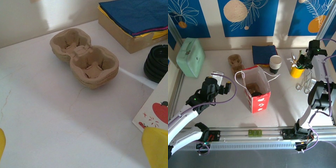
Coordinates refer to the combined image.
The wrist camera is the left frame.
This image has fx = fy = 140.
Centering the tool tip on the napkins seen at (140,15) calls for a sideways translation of 20.7 centimetres to the right.
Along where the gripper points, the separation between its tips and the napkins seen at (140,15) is 39.1 centimetres.
